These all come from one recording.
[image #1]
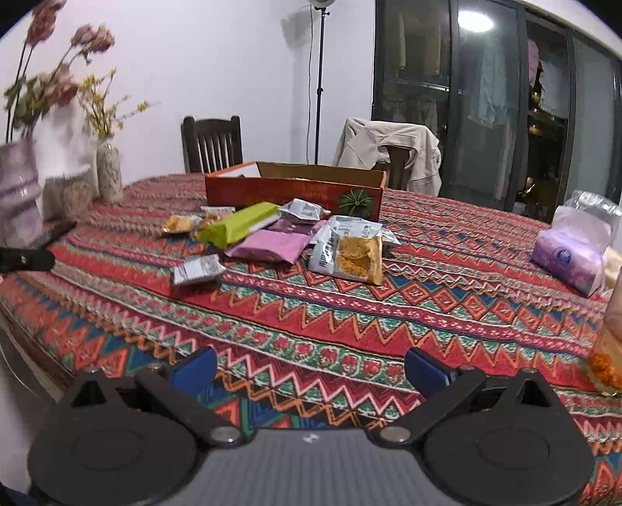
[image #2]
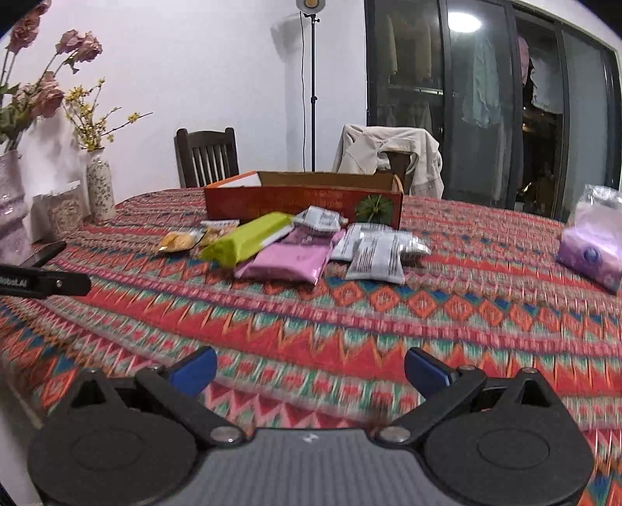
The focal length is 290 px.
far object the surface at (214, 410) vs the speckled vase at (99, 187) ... speckled vase at (99, 187)
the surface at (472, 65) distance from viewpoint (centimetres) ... 153
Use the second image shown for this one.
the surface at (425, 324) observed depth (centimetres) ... 22
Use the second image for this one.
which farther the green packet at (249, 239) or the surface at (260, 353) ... green packet at (249, 239)
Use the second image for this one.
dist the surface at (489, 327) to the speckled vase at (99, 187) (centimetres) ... 79
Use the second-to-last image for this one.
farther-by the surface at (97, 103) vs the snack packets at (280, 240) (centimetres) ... 15
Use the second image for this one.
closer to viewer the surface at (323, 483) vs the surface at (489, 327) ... surface at (323, 483)
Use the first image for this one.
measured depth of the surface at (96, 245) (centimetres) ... 37
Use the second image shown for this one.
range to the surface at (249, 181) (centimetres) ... 59
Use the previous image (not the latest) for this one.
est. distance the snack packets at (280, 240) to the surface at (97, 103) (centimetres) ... 68
